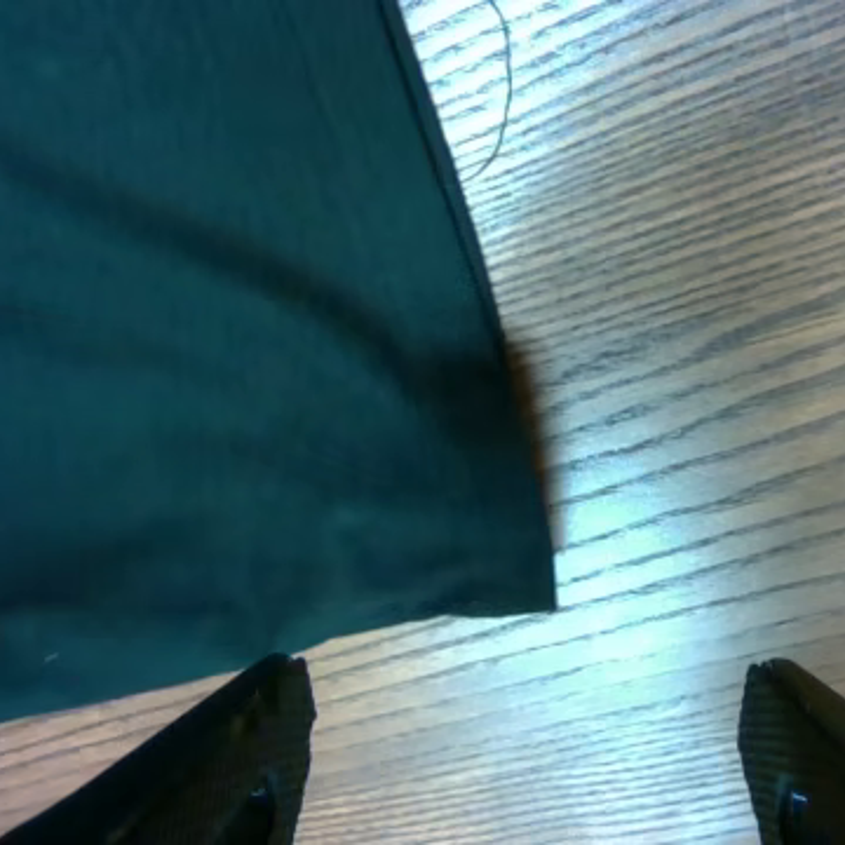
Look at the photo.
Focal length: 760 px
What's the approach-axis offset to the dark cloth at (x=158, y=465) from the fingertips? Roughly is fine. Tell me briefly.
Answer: It's 9 cm.
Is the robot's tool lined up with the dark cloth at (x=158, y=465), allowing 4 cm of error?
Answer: no
